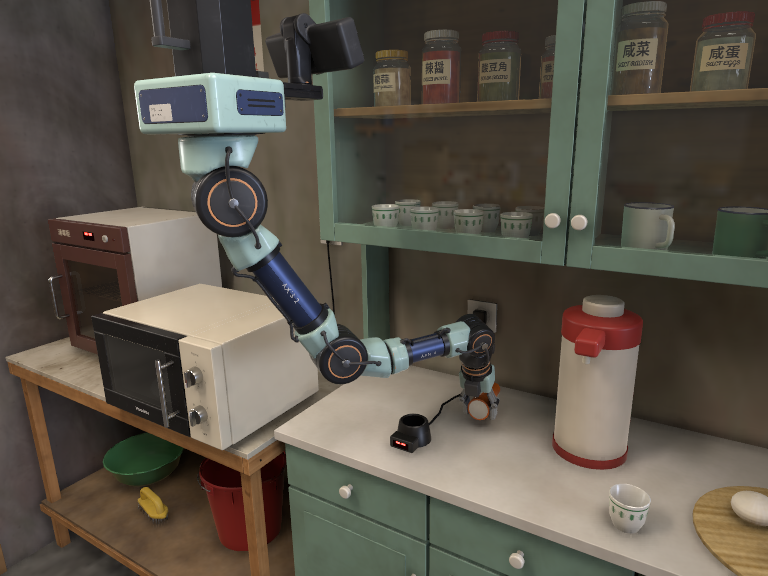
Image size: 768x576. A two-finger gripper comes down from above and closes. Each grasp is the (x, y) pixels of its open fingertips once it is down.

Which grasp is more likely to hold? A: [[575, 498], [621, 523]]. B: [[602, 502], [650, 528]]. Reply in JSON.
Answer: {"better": "B", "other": "slips"}

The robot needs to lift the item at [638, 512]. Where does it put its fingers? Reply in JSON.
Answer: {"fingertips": [[600, 511], [656, 525]]}

